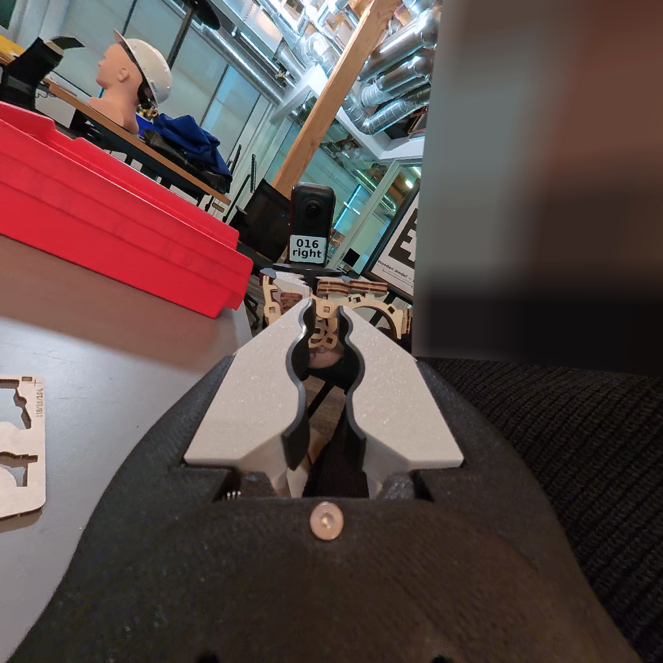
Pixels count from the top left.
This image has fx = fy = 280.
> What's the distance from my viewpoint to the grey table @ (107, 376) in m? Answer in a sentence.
From the lens, the grey table @ (107, 376) is about 0.209 meters away.
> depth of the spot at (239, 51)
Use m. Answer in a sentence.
In this image, the depth of the spot at (239, 51) is roughly 4.459 meters.
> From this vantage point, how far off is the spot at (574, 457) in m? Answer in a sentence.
The estimated depth of the spot at (574, 457) from the camera is 0.162 meters.
